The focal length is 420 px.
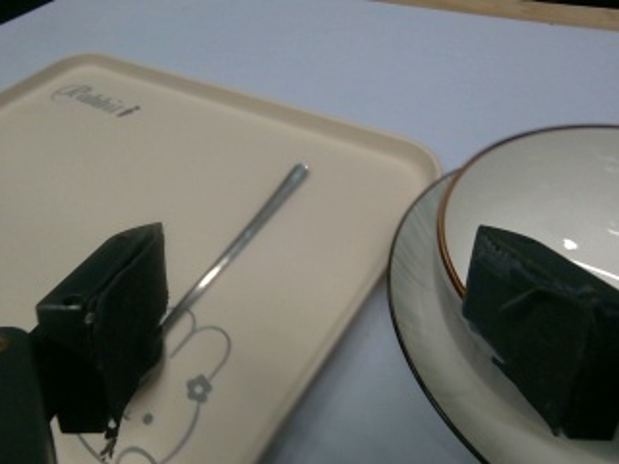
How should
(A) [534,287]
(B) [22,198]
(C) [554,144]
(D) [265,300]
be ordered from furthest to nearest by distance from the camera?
1. (B) [22,198]
2. (D) [265,300]
3. (C) [554,144]
4. (A) [534,287]

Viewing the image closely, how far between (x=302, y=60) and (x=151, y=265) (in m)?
0.334

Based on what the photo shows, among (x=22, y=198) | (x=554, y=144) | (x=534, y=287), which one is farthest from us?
(x=22, y=198)

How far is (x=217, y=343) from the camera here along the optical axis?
7.57 inches

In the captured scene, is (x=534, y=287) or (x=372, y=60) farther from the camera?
(x=372, y=60)

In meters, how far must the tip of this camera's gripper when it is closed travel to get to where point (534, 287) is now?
0.054

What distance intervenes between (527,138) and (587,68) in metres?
0.227

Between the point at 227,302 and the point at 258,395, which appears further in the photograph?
the point at 227,302

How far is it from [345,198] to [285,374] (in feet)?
0.368

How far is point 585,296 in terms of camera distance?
7.0cm

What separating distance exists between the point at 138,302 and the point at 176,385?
119mm

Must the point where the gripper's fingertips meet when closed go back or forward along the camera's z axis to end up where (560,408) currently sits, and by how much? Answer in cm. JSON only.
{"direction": "back", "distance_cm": 4.0}

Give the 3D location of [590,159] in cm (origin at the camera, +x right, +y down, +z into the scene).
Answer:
(10.5, -2.7, 16.6)

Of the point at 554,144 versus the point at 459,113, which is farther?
the point at 459,113

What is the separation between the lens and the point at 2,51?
0.447 m

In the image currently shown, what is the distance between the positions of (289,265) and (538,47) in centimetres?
29.5

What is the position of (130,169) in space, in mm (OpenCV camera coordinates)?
(-126, -44, 285)

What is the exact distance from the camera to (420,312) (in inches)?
6.69

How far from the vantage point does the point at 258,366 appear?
7.24 inches

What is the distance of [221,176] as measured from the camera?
272mm

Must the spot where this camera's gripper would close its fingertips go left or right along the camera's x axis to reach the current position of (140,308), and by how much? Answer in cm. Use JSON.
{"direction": "left", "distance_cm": 3.1}

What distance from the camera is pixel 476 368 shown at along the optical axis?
0.152 meters

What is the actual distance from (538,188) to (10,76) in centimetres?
48.0

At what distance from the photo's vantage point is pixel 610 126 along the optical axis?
16.5 centimetres

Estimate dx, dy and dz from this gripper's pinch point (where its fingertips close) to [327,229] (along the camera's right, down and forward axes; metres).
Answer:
(0.011, -0.008, 0.123)

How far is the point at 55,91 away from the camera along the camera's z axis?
369 mm

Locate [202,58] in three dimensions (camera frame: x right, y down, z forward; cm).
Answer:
(-10.3, -16.5, 39.3)
